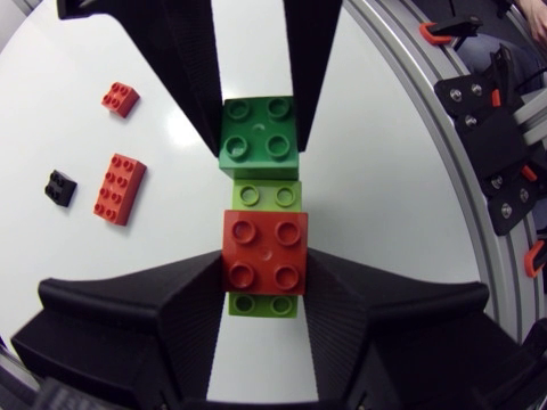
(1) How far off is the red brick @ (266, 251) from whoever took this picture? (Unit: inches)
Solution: Maybe 3.8 inches.
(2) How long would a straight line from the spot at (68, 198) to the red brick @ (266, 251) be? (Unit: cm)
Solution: Straight line: 25.9 centimetres.
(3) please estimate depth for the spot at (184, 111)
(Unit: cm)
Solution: That's 8.5 centimetres.
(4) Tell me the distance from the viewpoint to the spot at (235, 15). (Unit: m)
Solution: That's 0.259 metres.
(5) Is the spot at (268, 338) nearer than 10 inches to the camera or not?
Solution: Yes.
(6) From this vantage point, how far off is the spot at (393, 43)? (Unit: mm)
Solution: Its depth is about 213 millimetres.
